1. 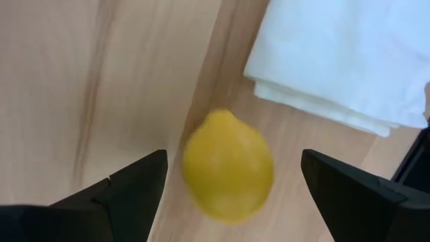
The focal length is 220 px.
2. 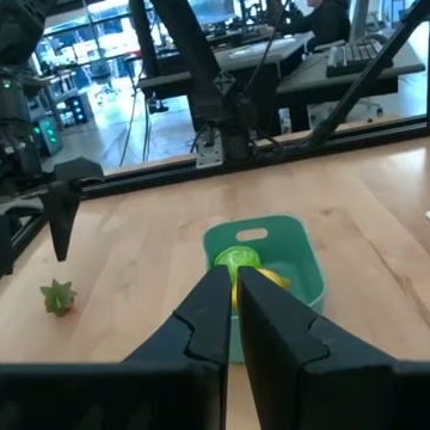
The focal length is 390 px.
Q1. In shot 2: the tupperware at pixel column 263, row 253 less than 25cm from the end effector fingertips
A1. No.

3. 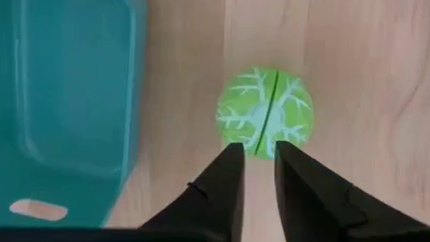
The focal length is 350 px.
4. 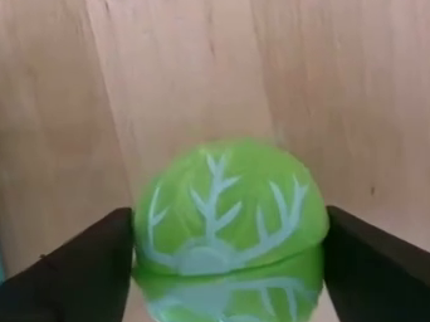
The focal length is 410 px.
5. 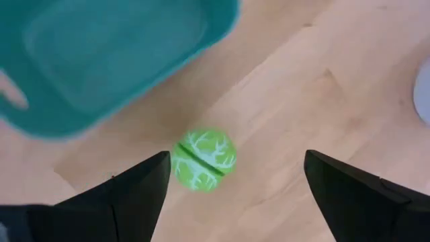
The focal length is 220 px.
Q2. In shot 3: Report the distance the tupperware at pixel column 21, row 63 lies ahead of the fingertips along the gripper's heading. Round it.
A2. 12cm.

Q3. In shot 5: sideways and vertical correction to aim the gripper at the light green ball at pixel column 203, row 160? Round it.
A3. Left: 2cm / down: 3cm.

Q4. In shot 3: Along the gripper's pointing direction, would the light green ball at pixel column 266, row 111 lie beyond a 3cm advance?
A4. Yes.

